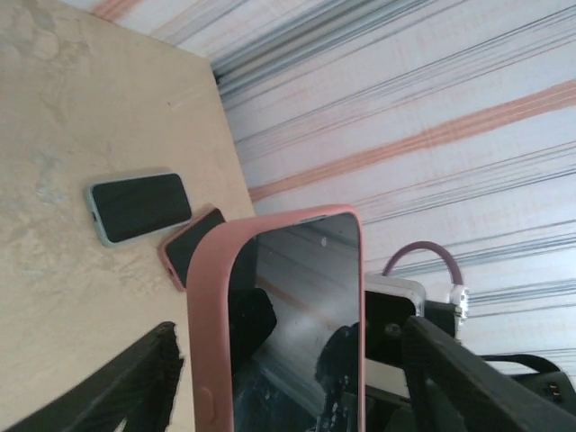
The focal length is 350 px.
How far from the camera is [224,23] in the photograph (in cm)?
57.0

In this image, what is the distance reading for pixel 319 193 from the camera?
0.707 metres

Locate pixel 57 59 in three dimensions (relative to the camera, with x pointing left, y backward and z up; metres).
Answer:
(0.256, -0.390, 0.173)

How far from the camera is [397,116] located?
626mm

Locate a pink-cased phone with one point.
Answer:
(193, 246)

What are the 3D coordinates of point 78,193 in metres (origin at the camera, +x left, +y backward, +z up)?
(0.222, -0.375, 0.021)

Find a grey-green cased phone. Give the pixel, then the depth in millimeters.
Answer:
(139, 207), 431 millimeters

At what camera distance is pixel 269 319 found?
96 millimetres

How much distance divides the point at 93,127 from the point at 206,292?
40.7 centimetres

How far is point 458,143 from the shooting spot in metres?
0.596

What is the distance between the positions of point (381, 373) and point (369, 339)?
0.018 metres

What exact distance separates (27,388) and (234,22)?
1.827 ft

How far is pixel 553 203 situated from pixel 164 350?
0.660 meters

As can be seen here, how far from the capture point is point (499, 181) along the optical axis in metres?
0.581

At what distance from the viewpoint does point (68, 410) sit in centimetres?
5.9

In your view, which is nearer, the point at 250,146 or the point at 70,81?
the point at 70,81

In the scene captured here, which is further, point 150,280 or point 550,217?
point 550,217

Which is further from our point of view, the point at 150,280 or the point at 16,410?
the point at 150,280

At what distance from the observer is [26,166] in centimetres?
33.4
